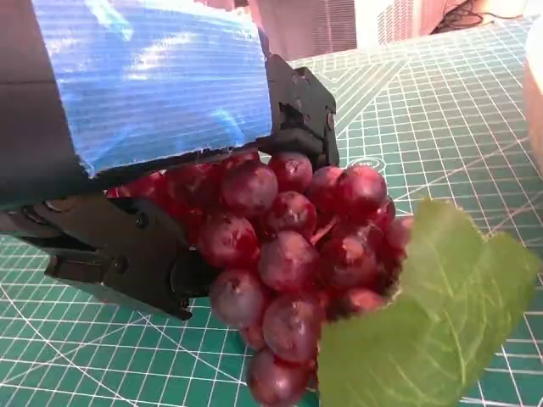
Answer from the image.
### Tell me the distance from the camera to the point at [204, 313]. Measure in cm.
13.5 centimetres.

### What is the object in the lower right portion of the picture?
A green leaf

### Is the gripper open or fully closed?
The gripper is at least partly open, with its jaws around the item in front of it.

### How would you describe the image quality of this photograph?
Slightly soft and grainy

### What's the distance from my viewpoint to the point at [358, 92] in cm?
25.4 centimetres.

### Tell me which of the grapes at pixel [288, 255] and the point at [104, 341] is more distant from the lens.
The point at [104, 341].

